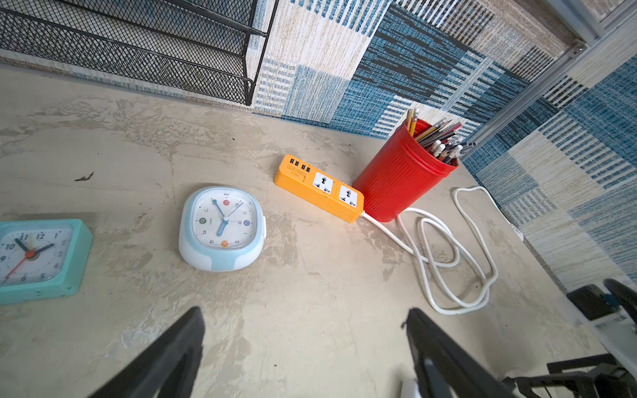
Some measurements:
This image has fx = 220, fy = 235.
Input: How far laterally do the gripper fingers have to travel to be aligned with the red pencil cup in centimeters?
Output: Just about 15.2 cm right.
Input: Between the small teal square clock at pixel column 45, row 247 and the white-blue clock at pixel column 222, row 230, which sits closer to the tool tip?
Output: The white-blue clock is nearest.
